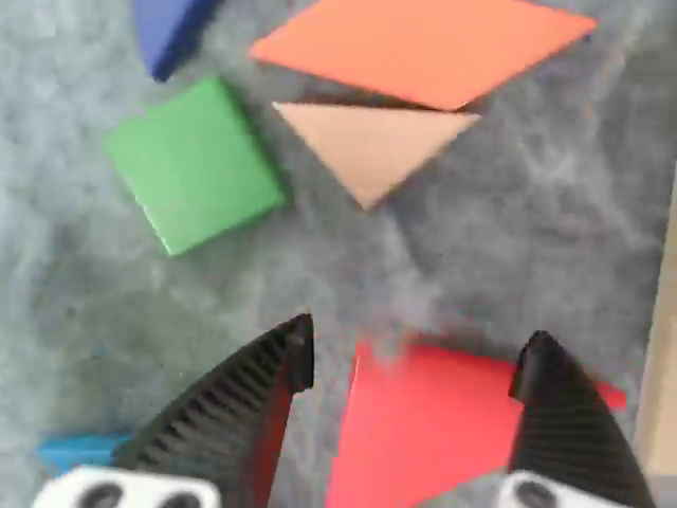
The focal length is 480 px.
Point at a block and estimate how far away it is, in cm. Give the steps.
Position in the image: (191, 161)
Opposite edges: (161, 105), (227, 229)
Apparent size = sqrt((227 - 161)^2 + (229 - 105)^2) = 140 px
Physical size: about 3.3 cm
Distance = focal length * physical size / apparent size = 480 * 3.3 / 140 = 11.3 cm
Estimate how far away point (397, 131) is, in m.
0.110
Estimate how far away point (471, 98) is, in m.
0.106
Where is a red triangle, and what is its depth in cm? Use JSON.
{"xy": [431, 418], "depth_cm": 13.4}
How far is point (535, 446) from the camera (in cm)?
8.6
